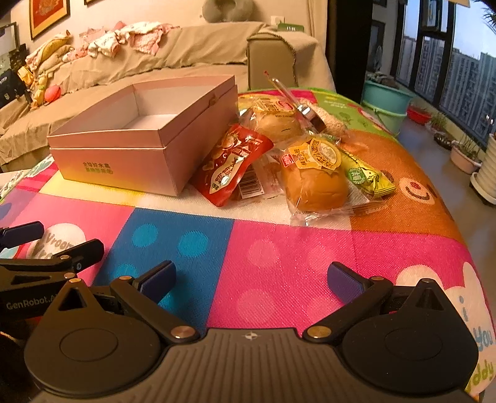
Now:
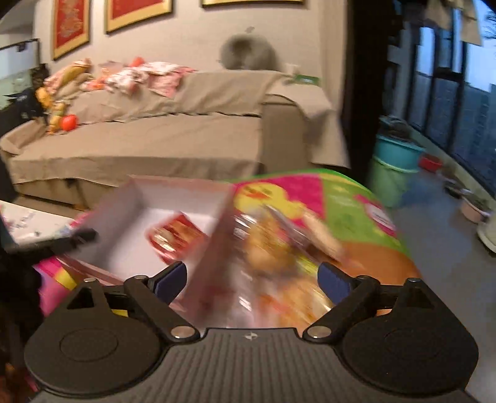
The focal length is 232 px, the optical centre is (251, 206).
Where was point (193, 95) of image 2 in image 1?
[177, 49]
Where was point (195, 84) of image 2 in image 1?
[177, 38]
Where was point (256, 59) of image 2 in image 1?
[240, 10]
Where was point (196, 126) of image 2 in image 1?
[181, 74]
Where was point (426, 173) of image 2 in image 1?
[415, 125]
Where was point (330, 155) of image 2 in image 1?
[319, 83]
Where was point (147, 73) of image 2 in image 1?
[129, 34]
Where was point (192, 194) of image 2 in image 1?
[185, 93]
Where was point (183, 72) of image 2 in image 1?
[165, 29]
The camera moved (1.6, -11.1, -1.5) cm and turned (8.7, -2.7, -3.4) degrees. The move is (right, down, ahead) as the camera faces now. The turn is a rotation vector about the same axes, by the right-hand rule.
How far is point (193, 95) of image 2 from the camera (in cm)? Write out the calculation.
In image 1: (177, 49)
Lens distortion: too large to triangulate
Depth by eye ≈ 130.1 cm
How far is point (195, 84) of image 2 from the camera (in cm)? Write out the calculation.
In image 1: (177, 38)
Lens distortion: too large to triangulate
Depth by eye ≈ 127.2 cm
